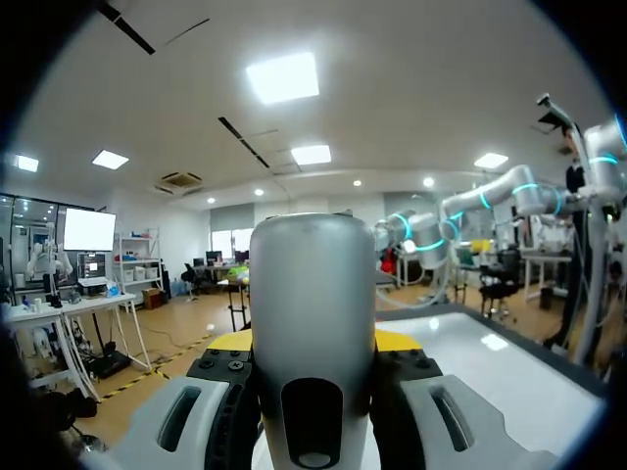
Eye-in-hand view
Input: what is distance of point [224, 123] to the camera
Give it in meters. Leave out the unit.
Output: 2.034
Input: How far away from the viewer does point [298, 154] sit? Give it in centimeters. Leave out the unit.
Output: 320.6
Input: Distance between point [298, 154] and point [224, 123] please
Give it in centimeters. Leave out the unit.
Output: 142.0
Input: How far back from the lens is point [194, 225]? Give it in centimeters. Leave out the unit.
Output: 519.2
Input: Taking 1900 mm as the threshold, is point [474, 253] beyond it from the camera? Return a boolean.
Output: True
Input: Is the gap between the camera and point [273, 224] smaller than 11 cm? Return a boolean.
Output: True
